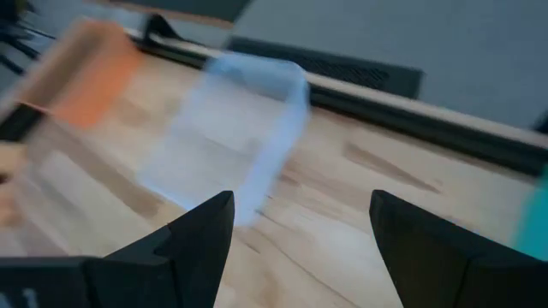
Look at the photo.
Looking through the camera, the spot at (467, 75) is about 1.157 m away.
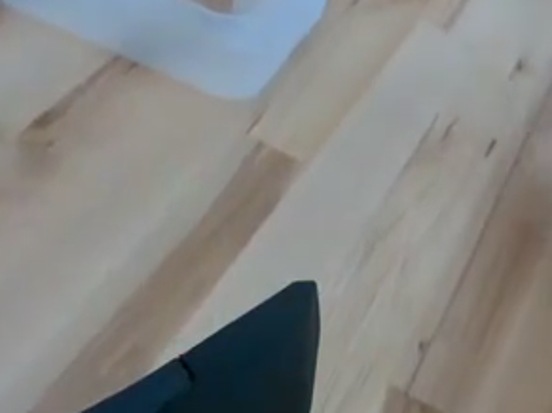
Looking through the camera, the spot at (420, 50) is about 0.388 m away.
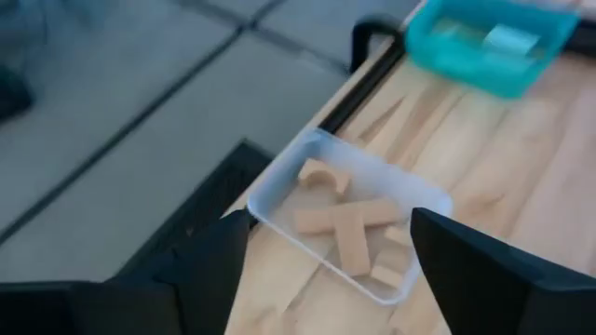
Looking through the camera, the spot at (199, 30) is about 1.853 m away.
